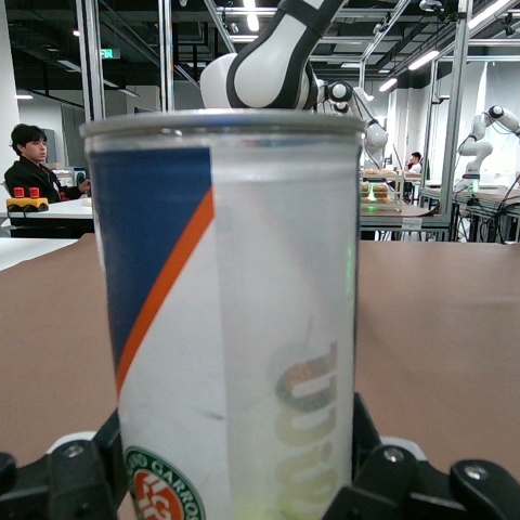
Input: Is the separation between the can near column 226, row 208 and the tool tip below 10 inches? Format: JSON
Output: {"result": true}
